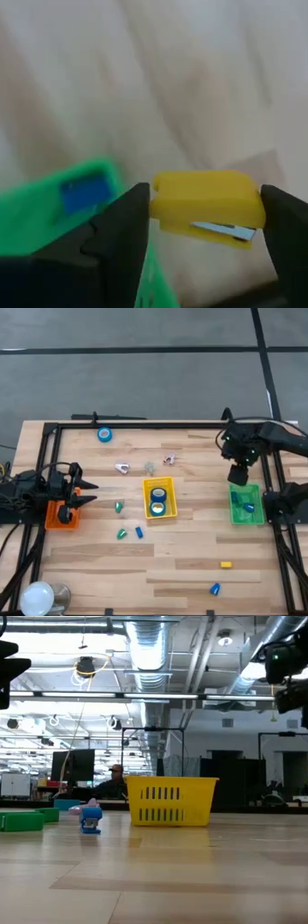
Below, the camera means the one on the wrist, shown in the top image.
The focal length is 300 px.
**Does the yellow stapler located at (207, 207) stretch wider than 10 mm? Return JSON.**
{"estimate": true}

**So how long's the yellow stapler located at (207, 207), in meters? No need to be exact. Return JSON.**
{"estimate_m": 0.04}

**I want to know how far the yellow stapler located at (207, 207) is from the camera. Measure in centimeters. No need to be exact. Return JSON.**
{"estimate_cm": 9}

